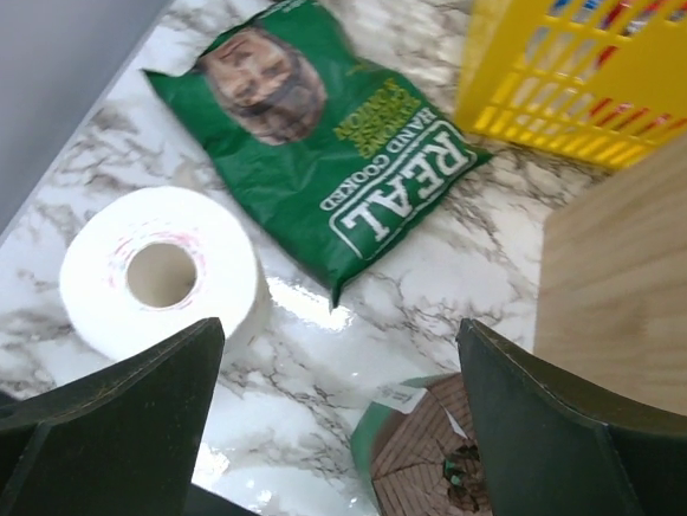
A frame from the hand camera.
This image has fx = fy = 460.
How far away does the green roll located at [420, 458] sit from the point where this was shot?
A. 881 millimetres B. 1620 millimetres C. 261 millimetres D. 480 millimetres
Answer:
C
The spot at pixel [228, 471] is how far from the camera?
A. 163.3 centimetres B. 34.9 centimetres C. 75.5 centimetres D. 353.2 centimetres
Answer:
B
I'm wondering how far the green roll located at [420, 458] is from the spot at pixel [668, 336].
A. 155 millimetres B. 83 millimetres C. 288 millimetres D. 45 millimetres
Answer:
A
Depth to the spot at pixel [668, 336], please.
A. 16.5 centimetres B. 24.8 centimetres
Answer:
B
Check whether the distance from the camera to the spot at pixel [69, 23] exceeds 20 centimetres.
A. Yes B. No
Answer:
A
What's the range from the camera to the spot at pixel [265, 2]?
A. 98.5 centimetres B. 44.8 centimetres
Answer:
B
